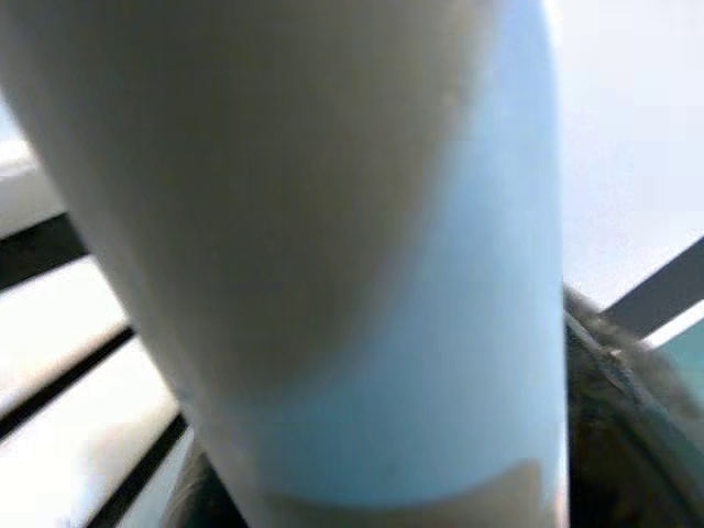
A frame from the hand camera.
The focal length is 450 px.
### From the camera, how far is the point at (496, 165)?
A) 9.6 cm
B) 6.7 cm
B) 6.7 cm

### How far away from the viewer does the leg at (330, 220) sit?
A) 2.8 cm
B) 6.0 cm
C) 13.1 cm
B) 6.0 cm

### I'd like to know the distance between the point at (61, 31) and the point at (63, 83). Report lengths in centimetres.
0.8 cm.

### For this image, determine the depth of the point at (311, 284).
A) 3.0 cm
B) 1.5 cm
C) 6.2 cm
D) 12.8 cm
C) 6.2 cm

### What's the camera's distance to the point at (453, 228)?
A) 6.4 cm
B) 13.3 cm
A) 6.4 cm

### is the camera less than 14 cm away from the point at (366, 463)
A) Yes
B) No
A) Yes

